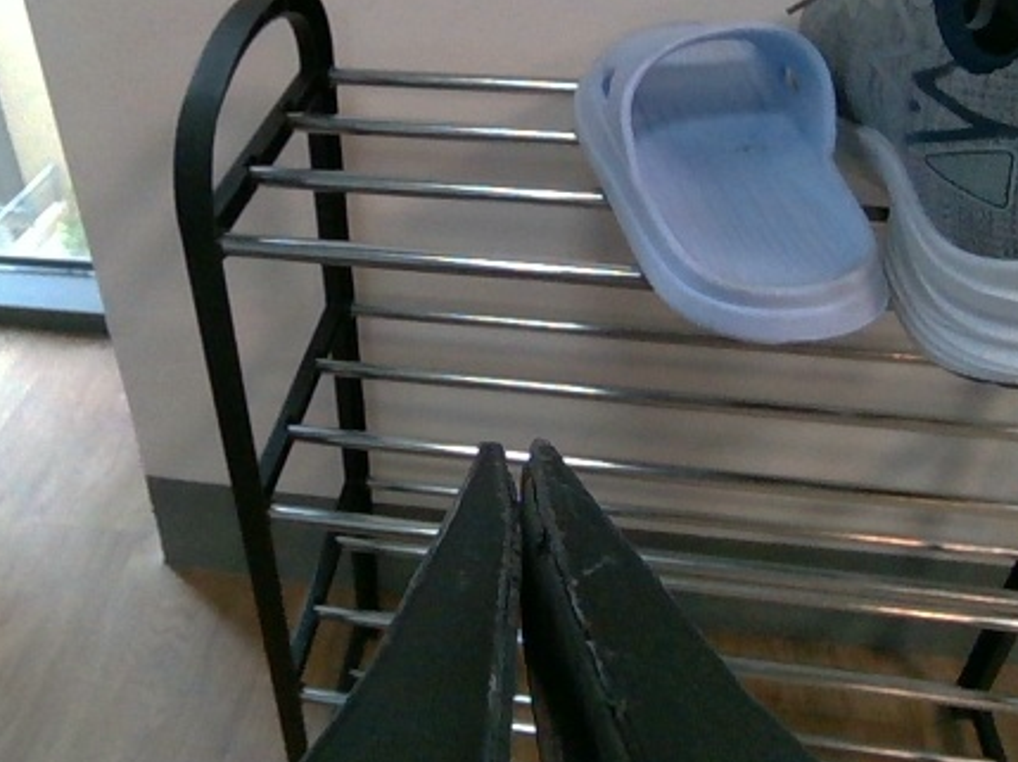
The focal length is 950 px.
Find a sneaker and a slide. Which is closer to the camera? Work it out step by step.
Sneaker: pixel (1009, 155), depth ≈ 26.2 cm
Slide: pixel (727, 174), depth ≈ 38.4 cm
Depths: 26.2 < 38.4
Closer: sneaker
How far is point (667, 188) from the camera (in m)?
0.38
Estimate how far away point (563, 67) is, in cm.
54.1
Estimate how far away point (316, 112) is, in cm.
50.8
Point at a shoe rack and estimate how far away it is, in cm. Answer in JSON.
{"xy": [252, 250], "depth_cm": 38.2}
